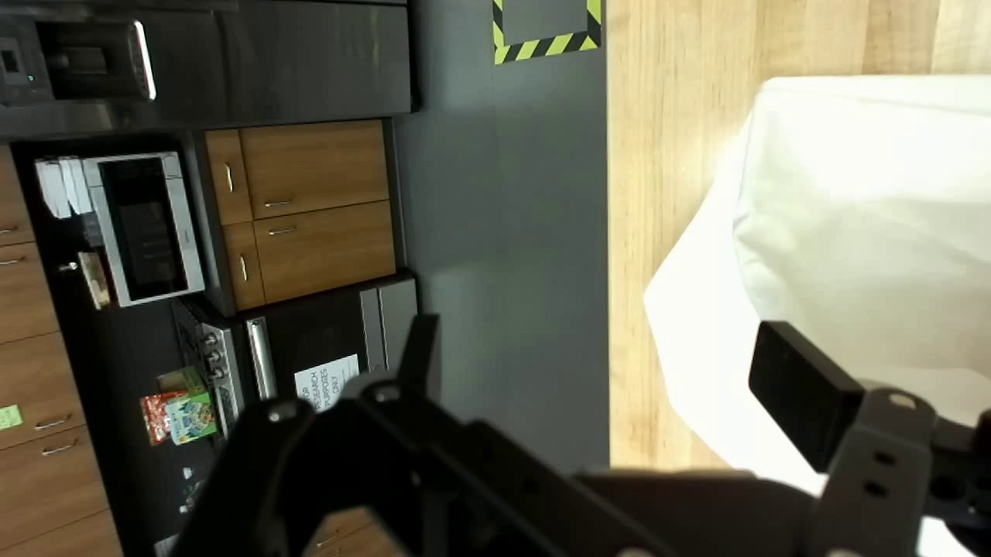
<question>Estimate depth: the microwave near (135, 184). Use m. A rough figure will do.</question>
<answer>2.09 m</answer>
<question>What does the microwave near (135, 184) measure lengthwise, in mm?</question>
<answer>553 mm</answer>
